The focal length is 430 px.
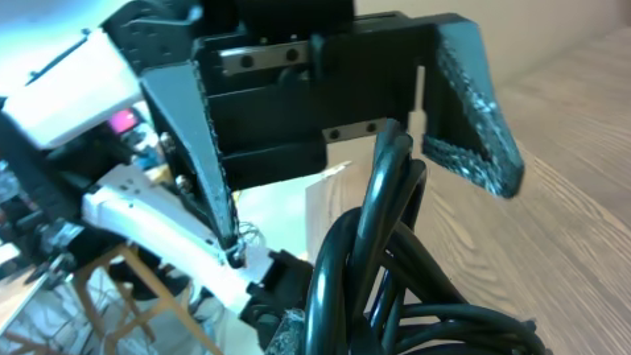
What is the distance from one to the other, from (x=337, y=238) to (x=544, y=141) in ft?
2.349

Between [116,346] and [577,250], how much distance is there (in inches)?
86.03

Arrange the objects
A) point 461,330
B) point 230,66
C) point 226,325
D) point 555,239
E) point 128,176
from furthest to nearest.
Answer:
point 226,325
point 555,239
point 128,176
point 230,66
point 461,330

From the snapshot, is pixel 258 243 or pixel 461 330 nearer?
pixel 461 330

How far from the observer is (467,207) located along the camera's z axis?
65.1 cm

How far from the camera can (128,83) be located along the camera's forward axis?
32.1 centimetres

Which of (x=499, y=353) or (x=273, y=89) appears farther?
(x=273, y=89)

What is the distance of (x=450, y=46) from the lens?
6.76 inches

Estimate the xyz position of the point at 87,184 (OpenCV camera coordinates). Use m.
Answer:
(-0.226, 0.006, 0.440)

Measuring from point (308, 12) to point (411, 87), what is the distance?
0.199 ft

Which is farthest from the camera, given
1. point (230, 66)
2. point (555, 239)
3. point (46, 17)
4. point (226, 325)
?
point (46, 17)

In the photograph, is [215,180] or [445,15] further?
[445,15]

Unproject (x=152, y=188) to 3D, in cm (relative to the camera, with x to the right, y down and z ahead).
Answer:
(-17.1, 1.1, 46.2)

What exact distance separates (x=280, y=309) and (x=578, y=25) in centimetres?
92.0

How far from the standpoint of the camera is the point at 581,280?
44.9 cm

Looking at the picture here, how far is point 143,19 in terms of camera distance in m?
0.265

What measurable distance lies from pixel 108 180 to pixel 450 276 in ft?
1.382

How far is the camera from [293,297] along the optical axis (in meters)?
0.439

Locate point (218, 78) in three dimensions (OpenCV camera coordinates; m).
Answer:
(-0.041, -0.043, 0.187)

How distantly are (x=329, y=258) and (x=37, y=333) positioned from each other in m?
3.646

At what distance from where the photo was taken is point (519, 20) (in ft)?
2.985

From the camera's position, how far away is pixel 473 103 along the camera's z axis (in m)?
0.160

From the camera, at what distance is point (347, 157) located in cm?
103.3
